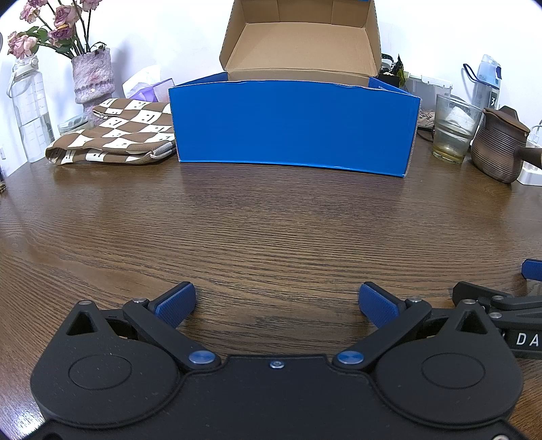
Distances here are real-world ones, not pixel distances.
pixel [120, 324] / pixel [303, 44] distance: 54 centimetres
estimated 3D distance, pixel [212, 60] to pixel [138, 278]: 61 centimetres
pixel [382, 222] or pixel [153, 84] in front: pixel [382, 222]
closest between pixel [138, 278] and pixel [303, 44]: pixel [138, 278]
